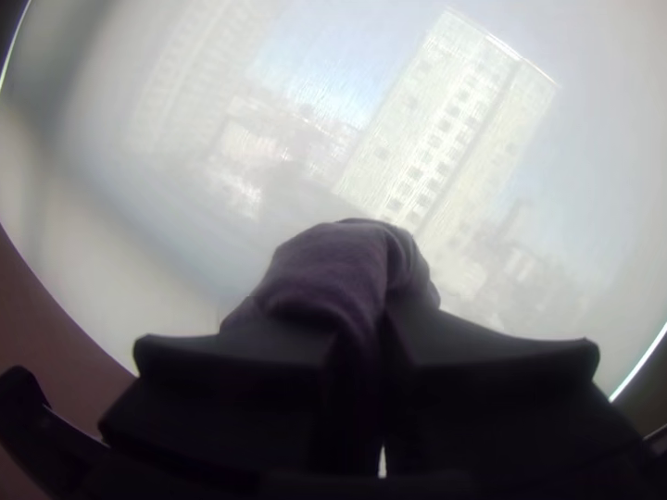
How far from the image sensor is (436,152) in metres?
0.413

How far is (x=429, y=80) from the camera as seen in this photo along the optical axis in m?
0.380

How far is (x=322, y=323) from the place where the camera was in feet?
0.224

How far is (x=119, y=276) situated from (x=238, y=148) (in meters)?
0.363

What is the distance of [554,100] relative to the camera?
35.6 centimetres

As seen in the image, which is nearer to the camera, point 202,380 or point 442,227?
point 202,380

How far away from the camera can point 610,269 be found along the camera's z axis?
42.4 centimetres

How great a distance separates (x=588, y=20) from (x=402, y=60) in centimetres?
35.9

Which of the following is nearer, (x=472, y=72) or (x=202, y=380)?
(x=202, y=380)

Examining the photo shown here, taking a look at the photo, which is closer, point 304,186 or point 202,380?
point 202,380

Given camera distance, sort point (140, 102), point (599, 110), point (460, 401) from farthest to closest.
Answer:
point (140, 102)
point (599, 110)
point (460, 401)

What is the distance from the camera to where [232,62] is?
0.403m

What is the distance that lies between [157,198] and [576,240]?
72.0 cm

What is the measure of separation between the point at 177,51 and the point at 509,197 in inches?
22.99

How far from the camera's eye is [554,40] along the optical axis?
1.057 feet

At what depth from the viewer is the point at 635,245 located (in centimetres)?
40.2

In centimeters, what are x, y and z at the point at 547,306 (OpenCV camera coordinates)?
(36.8, 11.0, 46.2)

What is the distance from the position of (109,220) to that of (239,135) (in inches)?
13.19

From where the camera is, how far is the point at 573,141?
0.373m

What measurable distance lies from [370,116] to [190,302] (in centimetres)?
43.4

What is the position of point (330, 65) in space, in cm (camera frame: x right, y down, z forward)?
(-1.0, -25.6, 39.1)

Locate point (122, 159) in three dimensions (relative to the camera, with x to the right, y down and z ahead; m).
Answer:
(-0.394, -0.150, 0.475)

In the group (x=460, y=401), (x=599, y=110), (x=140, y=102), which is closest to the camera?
(x=460, y=401)
